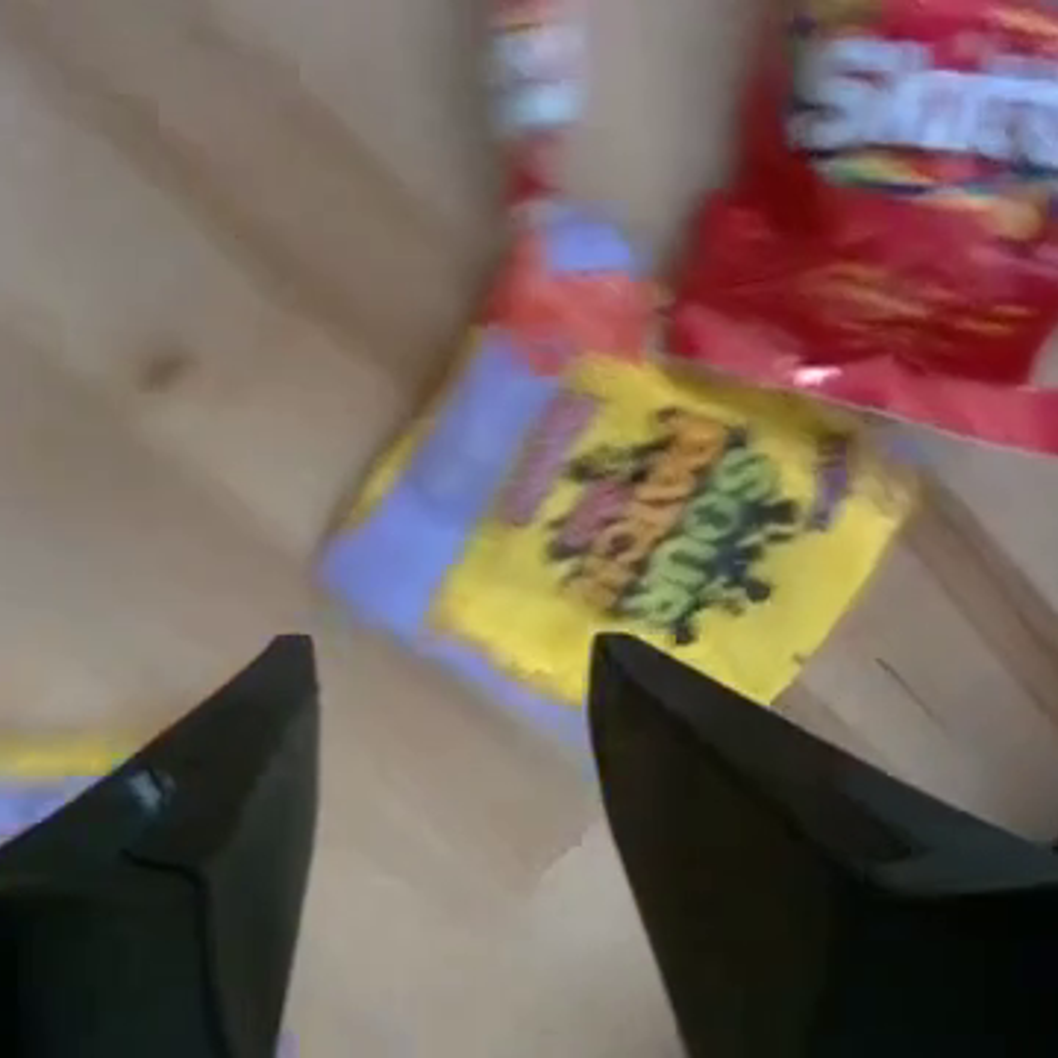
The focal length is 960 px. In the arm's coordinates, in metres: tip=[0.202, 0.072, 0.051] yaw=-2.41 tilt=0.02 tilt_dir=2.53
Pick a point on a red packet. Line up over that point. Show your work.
Red packet: pixel (924, 177)
Spot straight below the gripper: (450, 504)
Offset right in the picture: about 0.064 m
Offset up in the picture: about 0.054 m
Picture right, in the arm's axes = (cos(yaw), sin(yaw)) = (cos(-2.41), sin(-2.41)) = (-0.744, -0.668)
Picture up, in the arm's axes = (-sin(yaw), cos(yaw)) = (0.668, -0.744)
Move = offset right * picture right + offset up * picture up = 0.064 * (-0.744, -0.668) + 0.054 * (0.668, -0.744) = (-0.012, -0.083) m
Target = tip + move = (0.202, 0.072) + (-0.012, -0.083) = (0.190, -0.011) m
Distance to move = sqrt((-0.012)^2 + (-0.083)^2) = 0.084 m
Already lined up (within 0.02 m)? 0.084 >= 0.02, so no
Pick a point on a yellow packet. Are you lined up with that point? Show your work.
Yellow packet: pixel (674, 530)
Spot straight below the gripper: (450, 504)
Offset right in the picture: about 0.038 m
Offset up in the picture: about -0.004 m
Picture right, in the arm's axes = (cos(yaw), sin(yaw)) = (cos(-2.41), sin(-2.41)) = (-0.744, -0.668)
Picture up, in the arm's axes = (-sin(yaw), cos(yaw)) = (0.668, -0.744)
Move = offset right * picture right + offset up * picture up = 0.038 * (-0.744, -0.668) + (-0.004) * (0.668, -0.744) = (-0.031, -0.022) m
Target = tip + move = (0.202, 0.072) + (-0.031, -0.022) = (0.171, 0.050) m
Distance to move = sqrt((-0.031)^2 + (-0.022)^2) = 0.038 m
Lined up (within 0.02 m)? 0.038 >= 0.02, so no
